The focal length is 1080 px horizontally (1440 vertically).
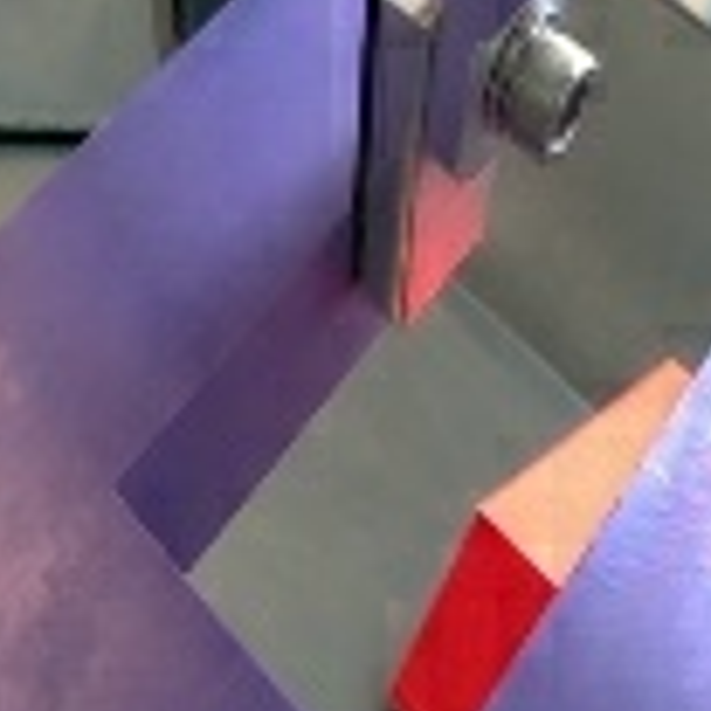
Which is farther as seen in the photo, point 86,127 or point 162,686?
point 86,127

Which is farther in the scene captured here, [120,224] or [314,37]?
[314,37]

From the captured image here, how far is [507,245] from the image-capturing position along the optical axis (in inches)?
22.94

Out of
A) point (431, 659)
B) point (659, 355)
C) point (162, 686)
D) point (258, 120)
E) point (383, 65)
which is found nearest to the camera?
point (162, 686)

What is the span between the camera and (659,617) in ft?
0.516

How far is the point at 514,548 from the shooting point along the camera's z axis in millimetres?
268

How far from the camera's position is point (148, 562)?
155 millimetres

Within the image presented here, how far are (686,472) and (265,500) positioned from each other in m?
0.182

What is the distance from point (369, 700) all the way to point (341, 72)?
0.142m

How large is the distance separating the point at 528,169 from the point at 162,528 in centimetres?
43.0

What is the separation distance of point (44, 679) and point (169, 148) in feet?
0.248

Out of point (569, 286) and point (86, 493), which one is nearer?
point (86, 493)

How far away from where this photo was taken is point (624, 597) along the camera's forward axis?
0.159 meters

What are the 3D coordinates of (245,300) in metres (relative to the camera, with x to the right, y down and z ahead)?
(-0.018, -0.007, 0.176)

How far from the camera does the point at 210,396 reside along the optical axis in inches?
6.80

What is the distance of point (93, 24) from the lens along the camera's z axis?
457 millimetres

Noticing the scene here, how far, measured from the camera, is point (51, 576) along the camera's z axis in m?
0.153

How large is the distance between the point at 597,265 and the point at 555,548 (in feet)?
0.995

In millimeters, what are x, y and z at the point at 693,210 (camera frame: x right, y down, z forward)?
(165, -53, 548)

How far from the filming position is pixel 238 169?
0.187 m

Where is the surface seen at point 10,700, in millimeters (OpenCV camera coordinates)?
(-48, 36, 144)

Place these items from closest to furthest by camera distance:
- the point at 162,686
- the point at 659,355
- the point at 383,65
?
1. the point at 162,686
2. the point at 383,65
3. the point at 659,355

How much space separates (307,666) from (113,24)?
0.883 ft
